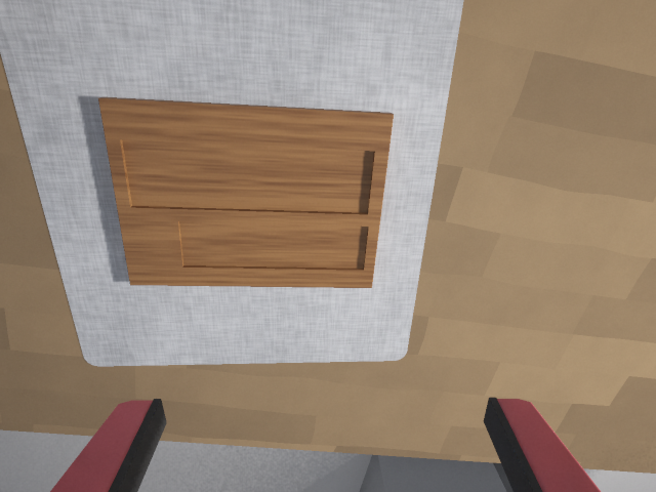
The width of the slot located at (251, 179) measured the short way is 2.0in.
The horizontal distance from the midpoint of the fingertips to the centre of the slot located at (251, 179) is 1.7in.
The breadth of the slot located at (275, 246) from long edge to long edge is 1.6in.
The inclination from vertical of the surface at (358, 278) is 90°.
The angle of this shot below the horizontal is 64°.
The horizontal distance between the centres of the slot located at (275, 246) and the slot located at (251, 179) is 2.3in.
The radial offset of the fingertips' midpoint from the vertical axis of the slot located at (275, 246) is 3.1in.
